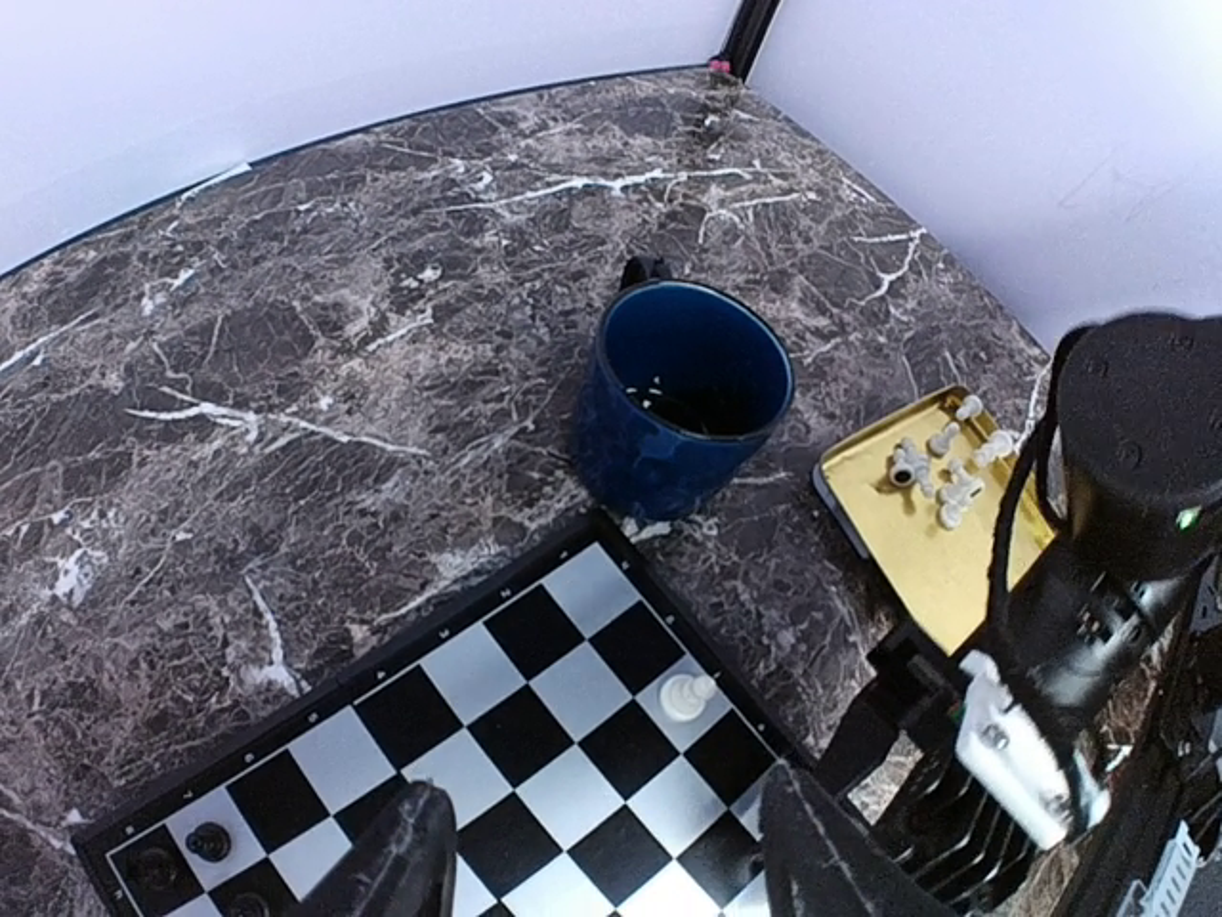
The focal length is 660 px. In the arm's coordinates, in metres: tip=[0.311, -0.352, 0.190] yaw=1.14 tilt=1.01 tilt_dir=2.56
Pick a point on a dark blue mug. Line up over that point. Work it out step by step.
Dark blue mug: at (682, 398)
Spot straight below the gripper: (509, 822)
Error right in the image ≈ 0.081 m
Error up in the image ≈ 0.212 m
Image right, in the arm's axes = (cos(yaw), sin(yaw)) = (cos(1.14), sin(1.14)) = (0.418, 0.909)
Image up, in the arm's axes = (-sin(yaw), cos(yaw)) = (-0.909, 0.418)
Move = error right × image right + error up × image up = 0.081 × (0.418, 0.909) + 0.212 × (-0.909, 0.418) = (-0.159, 0.162) m
Target = tip + move = (0.311, -0.352) + (-0.159, 0.162) = (0.152, -0.190) m
Distance to move = √((-0.159)² + 0.162²) = 0.227 m
Lined up before moving (within 0.02 m)? 0.227 ≥ 0.02, so no
